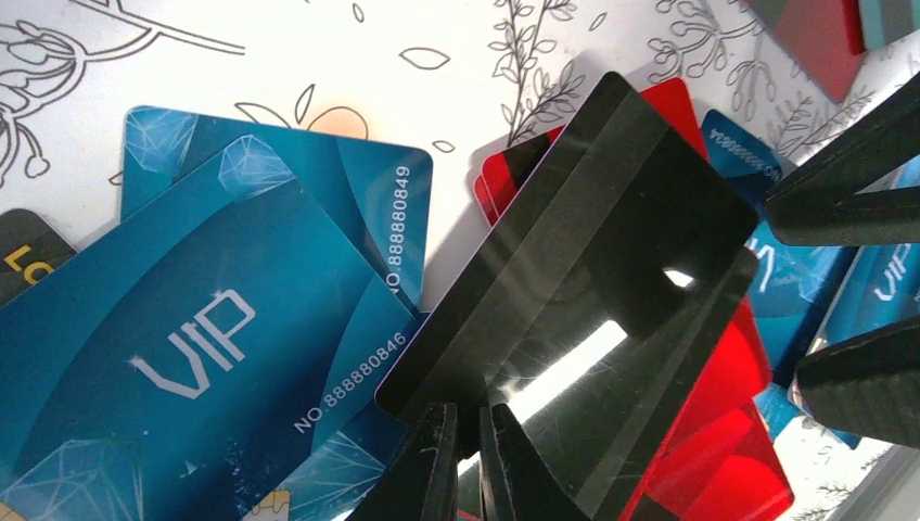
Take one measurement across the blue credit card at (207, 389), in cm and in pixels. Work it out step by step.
Physical size ≈ 5.5 cm
Edges: (99, 240), (276, 485)
Size in pixels = √((276 − 99)² + (485 − 240)²) = 302 px
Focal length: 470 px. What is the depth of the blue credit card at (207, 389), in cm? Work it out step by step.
Distance from the camera = focal length × physical size ÷ size in pixels = 470 × 5.5 ÷ 302 = 8.6 cm
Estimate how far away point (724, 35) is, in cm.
11.9
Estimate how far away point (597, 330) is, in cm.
10.5
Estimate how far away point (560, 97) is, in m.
0.11
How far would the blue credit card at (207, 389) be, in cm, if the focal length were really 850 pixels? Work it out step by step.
Distance from the camera = focal length × physical size ÷ size in pixels = 850 × 5.5 ÷ 302 = 15.5 cm
